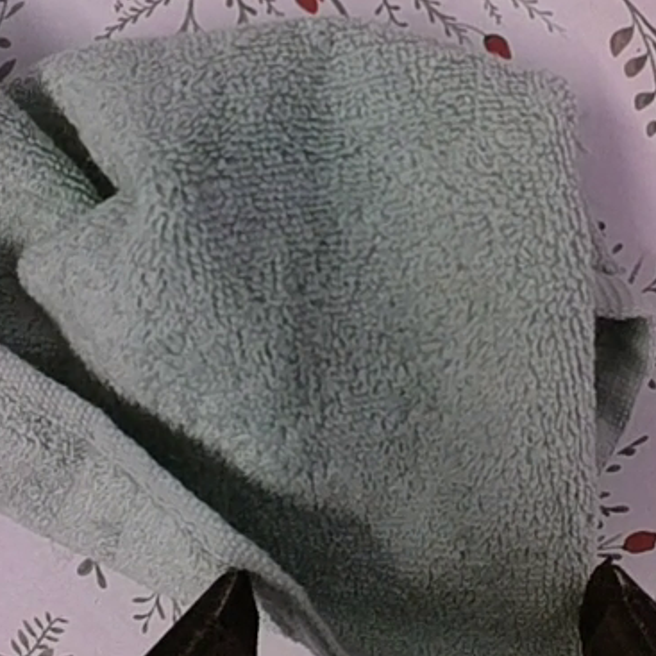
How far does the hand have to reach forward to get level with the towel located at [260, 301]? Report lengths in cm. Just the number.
1.7
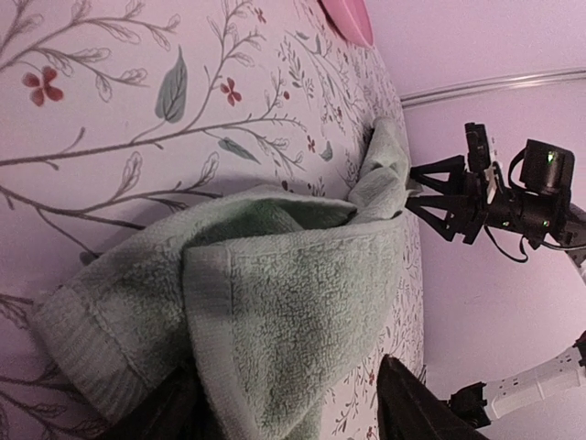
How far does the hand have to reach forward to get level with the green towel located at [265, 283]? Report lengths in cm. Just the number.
1.5
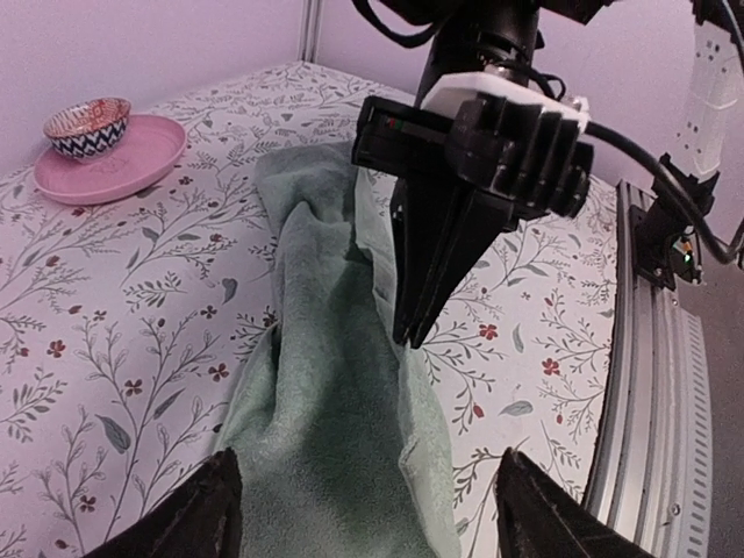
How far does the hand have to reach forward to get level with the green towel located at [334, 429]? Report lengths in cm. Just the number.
10.4
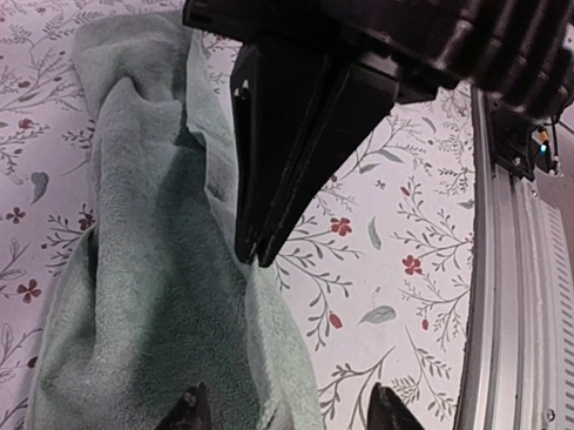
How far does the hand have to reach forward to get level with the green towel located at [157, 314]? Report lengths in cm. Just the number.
8.6
